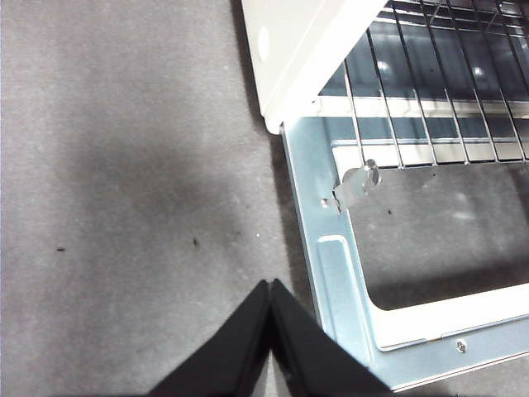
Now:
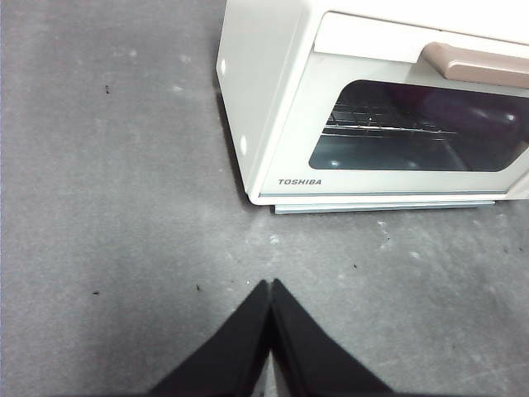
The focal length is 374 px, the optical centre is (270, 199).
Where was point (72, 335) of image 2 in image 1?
[33, 308]
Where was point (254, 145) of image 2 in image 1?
[281, 49]
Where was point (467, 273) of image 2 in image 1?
[516, 221]
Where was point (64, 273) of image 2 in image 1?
[16, 221]
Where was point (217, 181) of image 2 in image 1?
[221, 85]
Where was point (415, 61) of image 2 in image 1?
out of view
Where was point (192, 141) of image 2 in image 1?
[186, 18]
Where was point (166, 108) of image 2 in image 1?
out of view
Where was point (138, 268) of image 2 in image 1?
[116, 214]
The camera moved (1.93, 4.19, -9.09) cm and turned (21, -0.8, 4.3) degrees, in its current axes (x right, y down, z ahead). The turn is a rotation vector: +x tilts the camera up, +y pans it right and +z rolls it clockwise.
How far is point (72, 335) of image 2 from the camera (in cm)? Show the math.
Same point in image 1: (33, 308)
Lens distortion: small
Without the rotation = (33, 308) rotated by (-21, 0.8, -4.3) degrees = (7, 504)
Shift in y = 504 - 335 = 169 px
Pixels from centre = 504 - 199 = 305 px
Depth = (focal length · move down - pixels from centre · move ahead) / shift = (374 · 4.19 - 305 · (-9.09)) / 169 = (1567.06 - (-2772.45)) / 169 = 4339.51 / 169 = 25.7 cm
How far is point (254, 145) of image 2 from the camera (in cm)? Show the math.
Same point in image 1: (281, 49)
Lens distortion: small
Without the rotation = (281, 49) rotated by (-21, 0.8, -4.3) degrees = (280, 193)
Shift in y = 193 - 145 = 48 px
Pixels from centre = 193 - 199 = -6 px
Depth = (focal length · move down - pixels from centre · move ahead) / shift = (374 · 4.19 - (-6) · (-9.09)) / 48 = (1567.06 - 54.54) / 48 = 1512.52 / 48 = 31.5 cm
